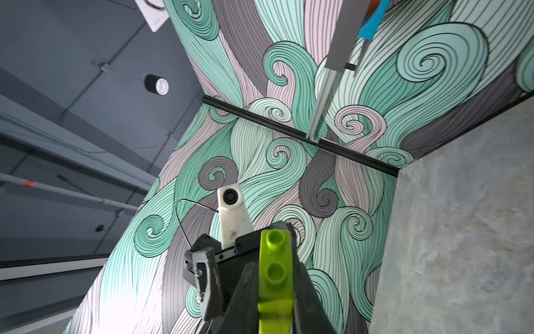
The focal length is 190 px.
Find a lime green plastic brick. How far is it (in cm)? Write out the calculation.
Pixel: (275, 277)
Edges: (258, 281), (292, 282)
Size in the image = sqrt((292 - 258)^2 + (282 - 281)^2) = 34 px
Real size: about 1.4 cm
Distance from the camera = focal length * real size / size in the image = 190 * 1.4 / 34 = 7.8 cm
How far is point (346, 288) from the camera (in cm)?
67.1
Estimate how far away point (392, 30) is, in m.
0.40
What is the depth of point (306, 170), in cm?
81.6
